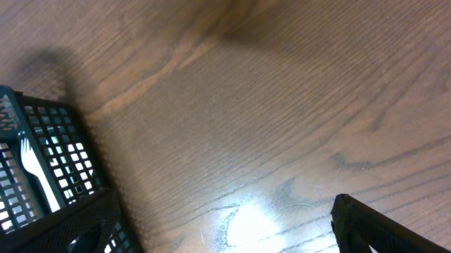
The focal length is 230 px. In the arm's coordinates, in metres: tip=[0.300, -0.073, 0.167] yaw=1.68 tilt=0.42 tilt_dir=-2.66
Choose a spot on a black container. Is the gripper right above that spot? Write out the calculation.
Black container: pixel (38, 119)
Where the gripper would land: (248, 149)
Gap right in the image ≈ -0.220 m
Gap up in the image ≈ 0.034 m
Image right, in the arm's axes = (cos(yaw), sin(yaw)) = (cos(1.68), sin(1.68)) = (-0.109, 0.994)
Image up, in the arm's axes = (-sin(yaw), cos(yaw)) = (-0.994, -0.109)
Move = gap right × image right + gap up × image up = -0.220 × (-0.109, 0.994) + 0.034 × (-0.994, -0.109) = (-0.010, -0.222) m
New position = tip + move = (0.300, -0.073) + (-0.010, -0.222) = (0.290, -0.295) m
Length of the move = √((-0.010)² + (-0.222)²) = 0.222 m
Lined up (within 0.02 m)? 0.222 ≥ 0.02, so no
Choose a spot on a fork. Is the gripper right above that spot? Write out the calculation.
Fork: pixel (30, 161)
Where the gripper would land: (248, 149)
Gap right in the image ≈ -0.294 m
Gap up in the image ≈ -0.025 m
Image right, in the arm's axes = (cos(yaw), sin(yaw)) = (cos(1.68), sin(1.68)) = (-0.109, 0.994)
Image up, in the arm's axes = (-sin(yaw), cos(yaw)) = (-0.994, -0.109)
Move = gap right × image right + gap up × image up = -0.294 × (-0.109, 0.994) + (-0.025) × (-0.994, -0.109) = (0.057, -0.290) m
New position = tip + move = (0.300, -0.073) + (0.057, -0.290) = (0.357, -0.363) m
Length of the move = √(0.057² + (-0.290)²) = 0.296 m
Lined up (within 0.02 m)? 0.296 ≥ 0.02, so no
